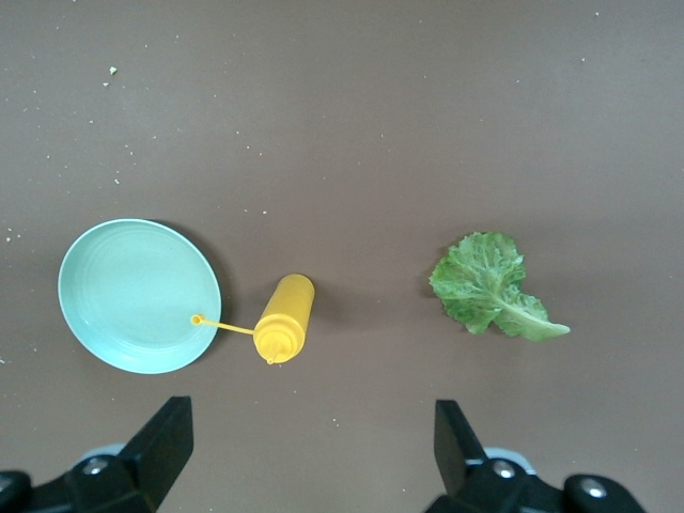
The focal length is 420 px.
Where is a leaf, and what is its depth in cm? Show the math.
Pixel: (485, 284)
Opposite edges: (458, 241), (517, 336)
Size in pixels = √((517 - 458)² + (336 - 241)²) = 112 px
True size ≈ 13.9 cm
Distance = focal length · true size / size in pixels = 420 · 13.9 / 112 = 52.1 cm
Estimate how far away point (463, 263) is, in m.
0.490
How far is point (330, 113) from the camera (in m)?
0.467
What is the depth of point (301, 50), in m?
0.451
